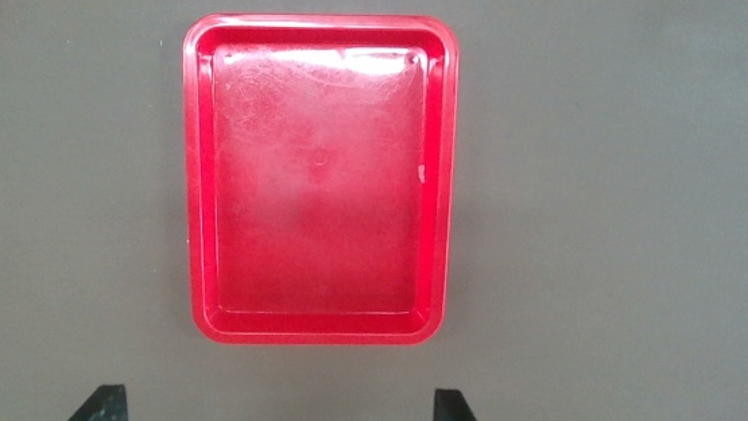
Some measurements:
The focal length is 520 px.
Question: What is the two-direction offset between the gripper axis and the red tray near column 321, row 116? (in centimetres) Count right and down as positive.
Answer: (+1.6, -11.1)

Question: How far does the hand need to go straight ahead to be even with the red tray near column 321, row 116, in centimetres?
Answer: 38.8

